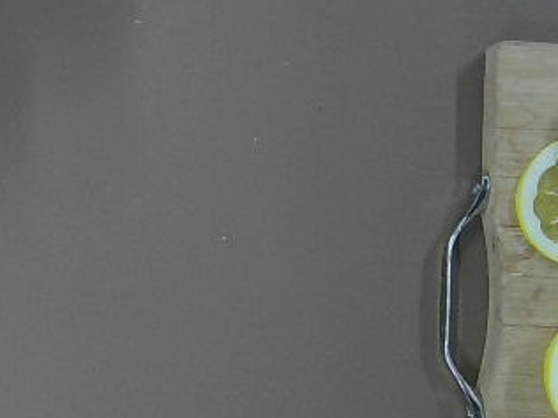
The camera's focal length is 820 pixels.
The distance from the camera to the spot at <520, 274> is 15.2 in.
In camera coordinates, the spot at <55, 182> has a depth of 14.7 in.
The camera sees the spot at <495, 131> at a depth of 15.2 in.
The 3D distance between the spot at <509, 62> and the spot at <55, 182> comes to 8.5 in.
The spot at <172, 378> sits 14.9 in from the camera.
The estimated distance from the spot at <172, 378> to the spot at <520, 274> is 6.5 in.
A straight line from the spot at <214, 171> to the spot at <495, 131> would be 5.1 in long.
